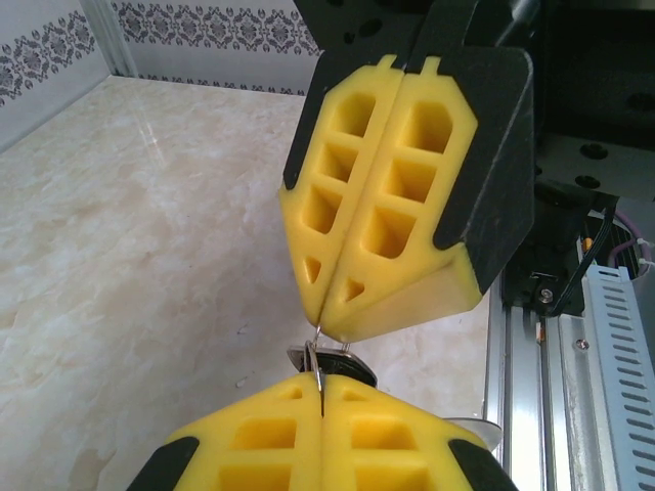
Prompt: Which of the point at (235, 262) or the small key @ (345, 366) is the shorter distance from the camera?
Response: small key @ (345, 366)

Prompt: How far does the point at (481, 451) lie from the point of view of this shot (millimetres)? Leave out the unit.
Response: 61

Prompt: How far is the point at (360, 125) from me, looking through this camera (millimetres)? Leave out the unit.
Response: 100

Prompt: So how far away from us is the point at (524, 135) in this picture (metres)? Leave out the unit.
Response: 0.080

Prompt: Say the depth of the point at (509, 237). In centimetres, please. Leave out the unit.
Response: 10.0

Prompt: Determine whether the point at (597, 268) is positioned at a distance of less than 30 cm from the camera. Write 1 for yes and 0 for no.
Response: 0

